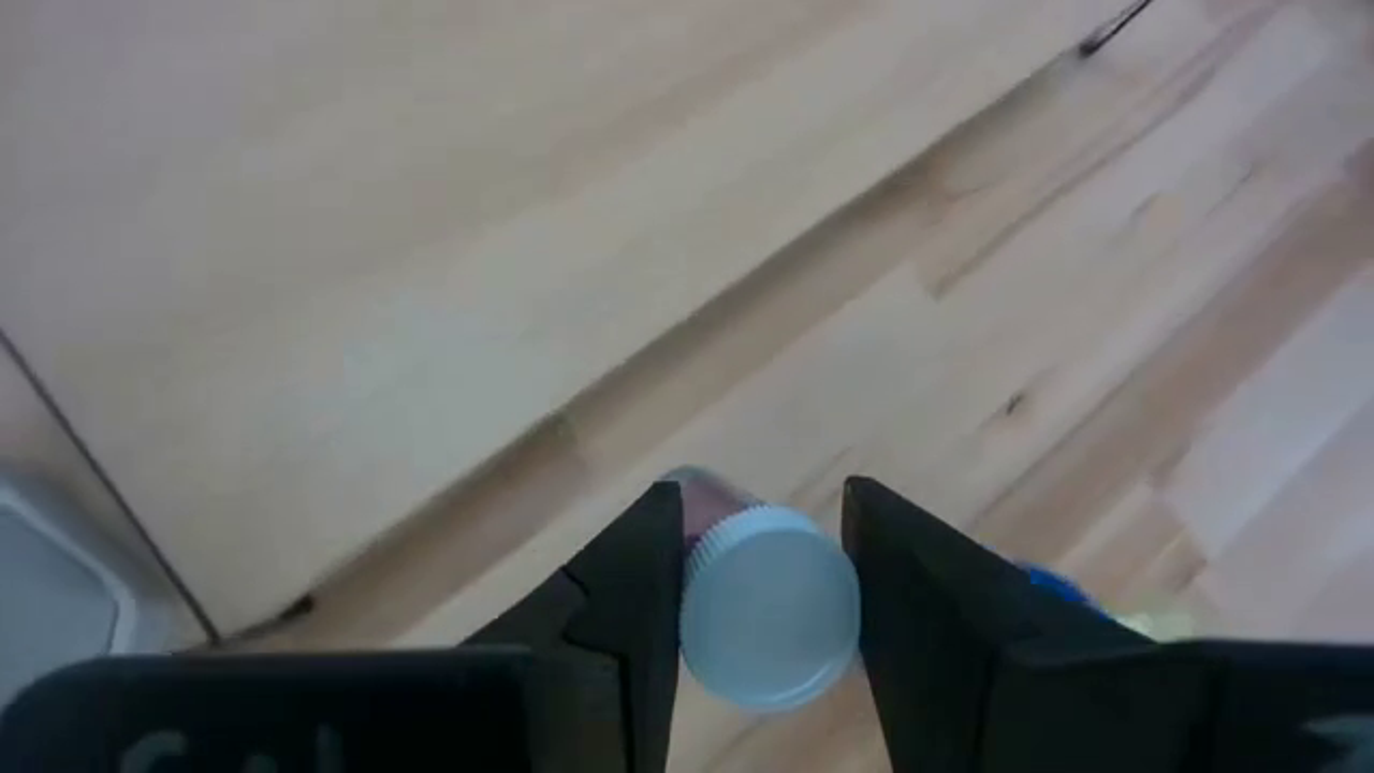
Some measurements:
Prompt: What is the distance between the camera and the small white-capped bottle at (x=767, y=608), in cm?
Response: I'd say 9.3 centimetres.

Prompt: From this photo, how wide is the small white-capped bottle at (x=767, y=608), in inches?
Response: About 0.9 inches across.

